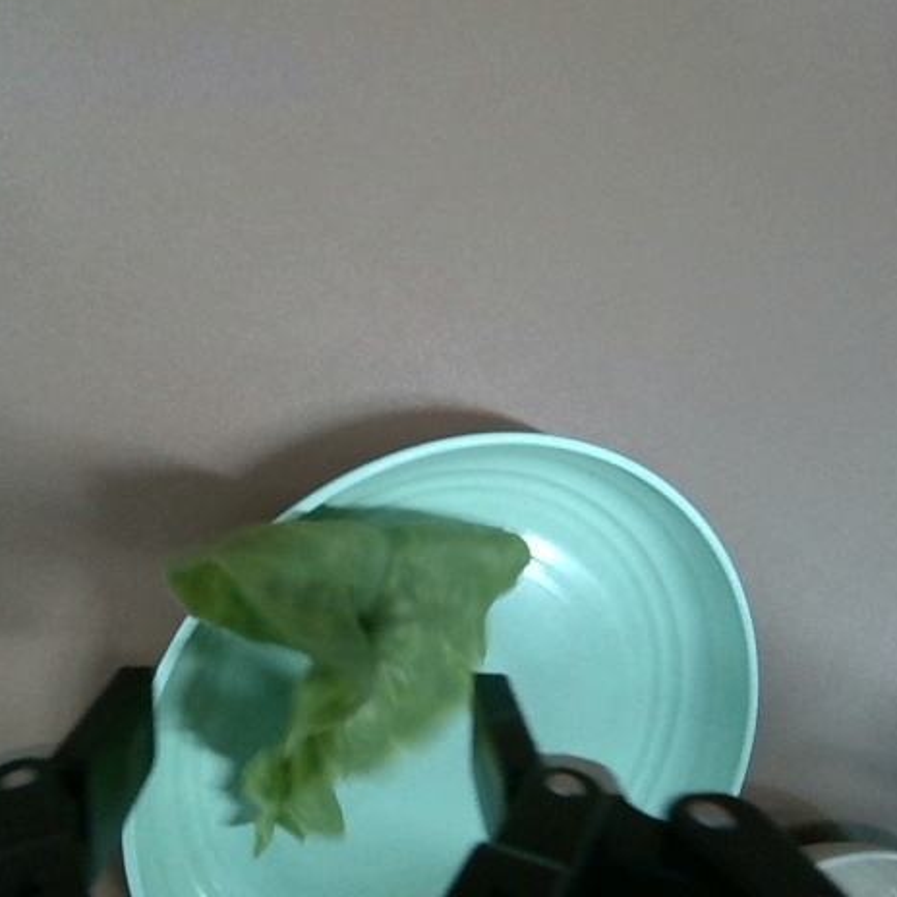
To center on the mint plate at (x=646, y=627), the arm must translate right.
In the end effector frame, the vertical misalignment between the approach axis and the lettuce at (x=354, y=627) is two centimetres up.
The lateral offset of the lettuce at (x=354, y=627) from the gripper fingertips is one centimetre to the right.
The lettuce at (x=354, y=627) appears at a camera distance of seventeen centimetres.
